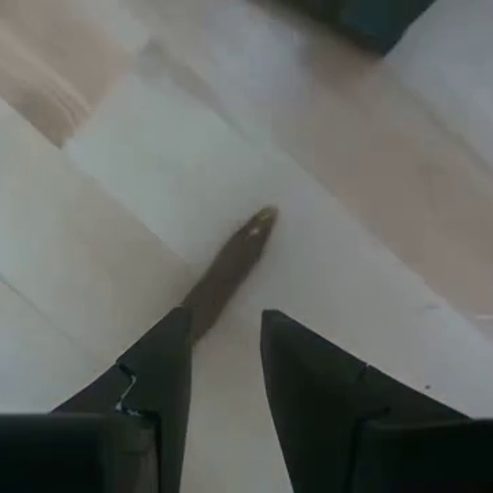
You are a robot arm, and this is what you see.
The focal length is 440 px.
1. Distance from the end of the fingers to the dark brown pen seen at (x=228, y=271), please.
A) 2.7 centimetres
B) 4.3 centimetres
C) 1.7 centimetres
A
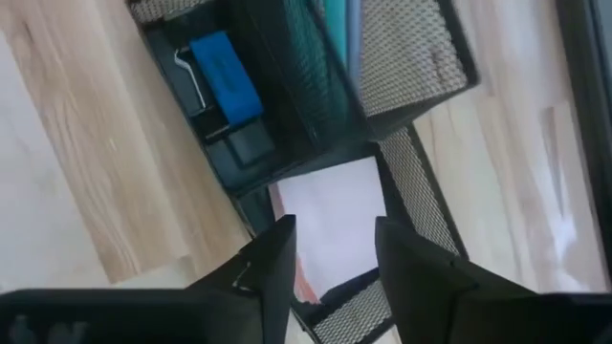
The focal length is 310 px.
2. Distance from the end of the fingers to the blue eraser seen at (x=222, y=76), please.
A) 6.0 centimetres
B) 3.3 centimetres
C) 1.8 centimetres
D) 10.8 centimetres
D
